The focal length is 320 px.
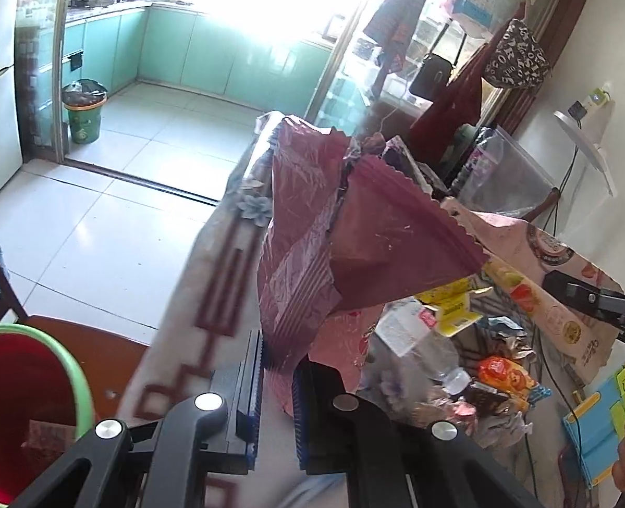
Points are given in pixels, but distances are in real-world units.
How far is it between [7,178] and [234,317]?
1.71 meters

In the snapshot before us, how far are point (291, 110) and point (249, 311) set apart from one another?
2578 mm

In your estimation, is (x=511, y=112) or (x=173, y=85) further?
(x=173, y=85)

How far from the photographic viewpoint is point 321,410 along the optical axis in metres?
0.08

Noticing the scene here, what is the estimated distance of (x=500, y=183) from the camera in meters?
0.64

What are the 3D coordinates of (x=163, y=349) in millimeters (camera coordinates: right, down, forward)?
(-144, 94, 280)

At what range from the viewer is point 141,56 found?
2.10 metres

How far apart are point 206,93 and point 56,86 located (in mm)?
1548

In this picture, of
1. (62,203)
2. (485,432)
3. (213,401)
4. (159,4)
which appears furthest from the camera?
(159,4)

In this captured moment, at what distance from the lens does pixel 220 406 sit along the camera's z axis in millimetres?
70

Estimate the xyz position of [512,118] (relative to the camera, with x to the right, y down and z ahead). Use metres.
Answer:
(0.841, -0.556, 1.053)

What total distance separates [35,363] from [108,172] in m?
1.43

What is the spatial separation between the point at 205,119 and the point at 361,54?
148.9 cm

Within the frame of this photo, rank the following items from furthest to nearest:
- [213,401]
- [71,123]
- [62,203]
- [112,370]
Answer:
[71,123], [62,203], [112,370], [213,401]

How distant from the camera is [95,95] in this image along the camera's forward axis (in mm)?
1348

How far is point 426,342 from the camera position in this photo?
1.285 ft

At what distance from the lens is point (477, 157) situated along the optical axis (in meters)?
0.63

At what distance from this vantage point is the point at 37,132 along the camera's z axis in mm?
1173

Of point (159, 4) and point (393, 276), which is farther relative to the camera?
point (159, 4)

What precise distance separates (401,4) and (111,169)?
157.6cm

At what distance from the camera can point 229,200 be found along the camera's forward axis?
18.29 inches

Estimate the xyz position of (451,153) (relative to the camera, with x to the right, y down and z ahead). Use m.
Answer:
(0.615, -0.434, 1.261)

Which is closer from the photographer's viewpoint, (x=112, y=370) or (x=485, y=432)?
(x=485, y=432)
